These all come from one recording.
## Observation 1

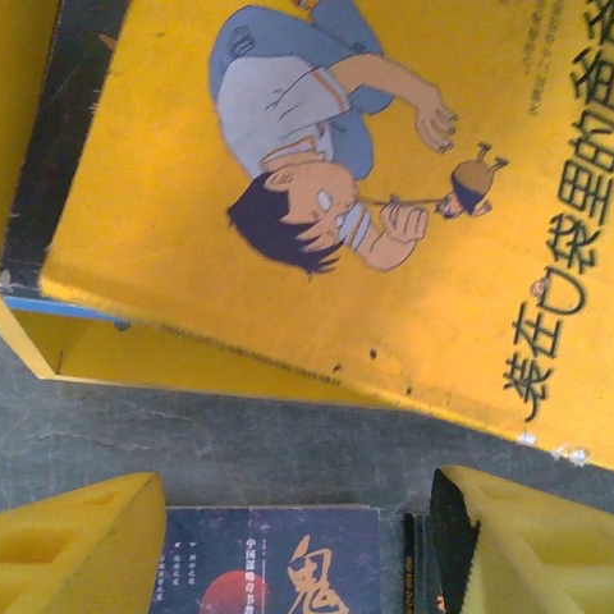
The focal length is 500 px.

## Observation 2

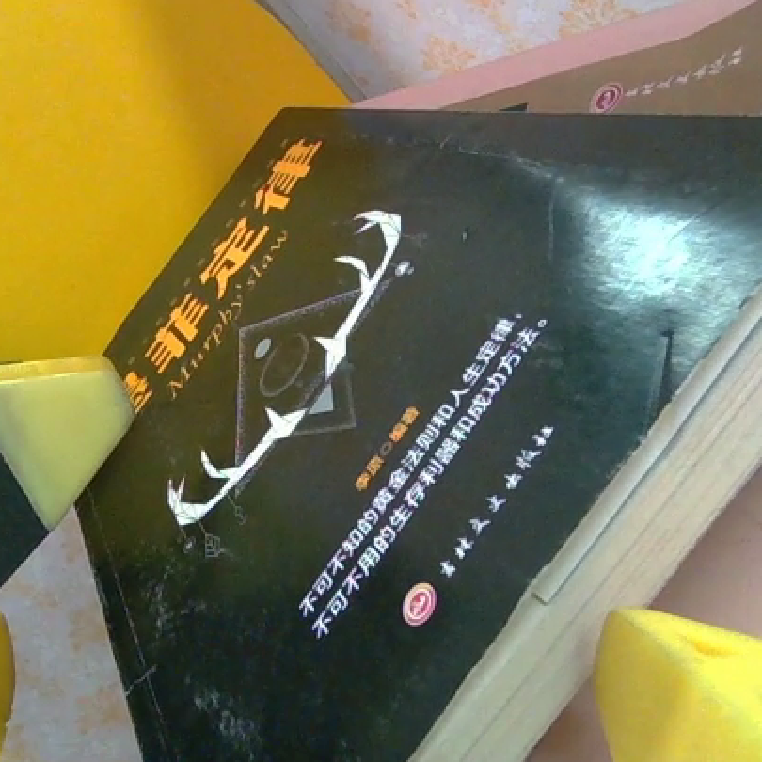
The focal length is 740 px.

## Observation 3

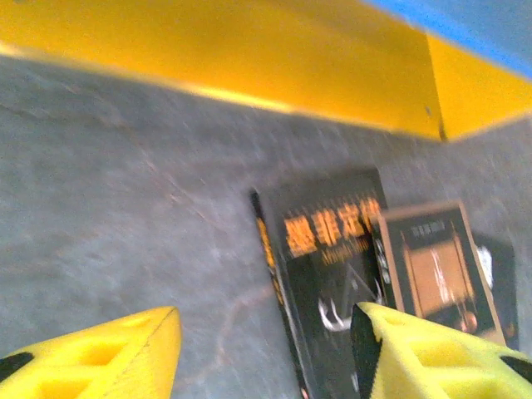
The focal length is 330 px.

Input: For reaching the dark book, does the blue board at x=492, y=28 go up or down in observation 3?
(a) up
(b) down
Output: (b)
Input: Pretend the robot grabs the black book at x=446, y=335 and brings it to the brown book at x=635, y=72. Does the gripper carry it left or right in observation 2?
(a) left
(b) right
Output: (b)
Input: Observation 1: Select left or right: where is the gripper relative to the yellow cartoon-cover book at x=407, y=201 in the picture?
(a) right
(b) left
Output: (b)
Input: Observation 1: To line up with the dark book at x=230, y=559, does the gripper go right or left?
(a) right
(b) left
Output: (b)
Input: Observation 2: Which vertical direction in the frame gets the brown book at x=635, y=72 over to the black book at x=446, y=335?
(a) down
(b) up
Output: (a)
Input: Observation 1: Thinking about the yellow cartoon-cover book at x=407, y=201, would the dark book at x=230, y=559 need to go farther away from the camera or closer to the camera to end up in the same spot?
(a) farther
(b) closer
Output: (b)
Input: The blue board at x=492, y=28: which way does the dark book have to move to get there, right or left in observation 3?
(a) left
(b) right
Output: (b)
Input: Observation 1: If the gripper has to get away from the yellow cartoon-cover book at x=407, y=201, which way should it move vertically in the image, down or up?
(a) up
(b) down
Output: (b)
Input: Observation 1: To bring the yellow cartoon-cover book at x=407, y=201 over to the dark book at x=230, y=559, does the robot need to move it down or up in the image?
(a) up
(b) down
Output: (b)
